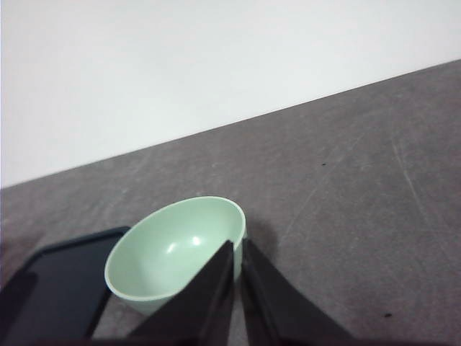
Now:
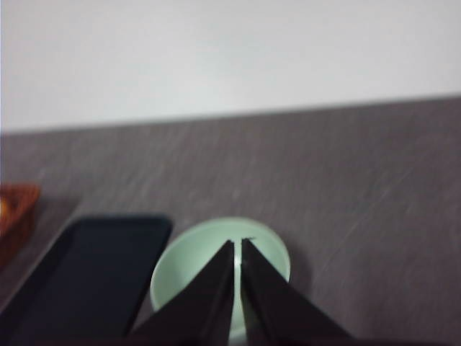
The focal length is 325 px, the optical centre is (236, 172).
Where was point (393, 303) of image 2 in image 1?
[358, 242]
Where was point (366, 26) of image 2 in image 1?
[295, 28]
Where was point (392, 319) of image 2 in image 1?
[359, 256]
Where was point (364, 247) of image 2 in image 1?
[324, 205]
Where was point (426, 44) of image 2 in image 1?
[352, 35]
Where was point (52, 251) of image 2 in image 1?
[12, 282]
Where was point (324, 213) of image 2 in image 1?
[284, 188]
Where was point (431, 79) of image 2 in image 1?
[366, 66]
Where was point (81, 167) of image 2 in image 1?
[43, 208]
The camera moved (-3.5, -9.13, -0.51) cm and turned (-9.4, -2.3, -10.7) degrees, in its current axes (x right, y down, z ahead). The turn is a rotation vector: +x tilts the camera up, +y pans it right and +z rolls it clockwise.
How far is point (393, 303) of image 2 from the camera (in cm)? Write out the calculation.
Match in image 1: (358, 242)
Lens distortion: small
Without the rotation = (358, 242) rotated by (9.4, 2.3, 10.7) degrees = (359, 211)
Disparity in y = 211 − 303 = -92 px
Pixels from centre = 211 − 172 = 39 px
Depth = (focal length × move down − pixels from centre × move ahead) / disparity = (325 × (-9.13) − 39 × (-0.51)) / (-92) = (-2967.25 − (-19.89)) / (-92) = -2947.36 / (-92) = 32.0 cm
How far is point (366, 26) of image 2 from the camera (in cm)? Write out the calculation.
Match in image 1: (295, 28)
Lens distortion: small
Without the rotation = (295, 28) rotated by (9.4, 2.3, 10.7) degrees = (348, -26)
Disparity in y = -26 − 26 = -52 px
Pixels from centre = -26 − 172 = -198 px
Depth = (focal length × move down − pixels from centre × move ahead) / disparity = (325 × (-9.13) − (-198) × (-0.51)) / (-52) = (-2967.25 − 100.98) / (-52) = -3068.23 / (-52) = 59.0 cm
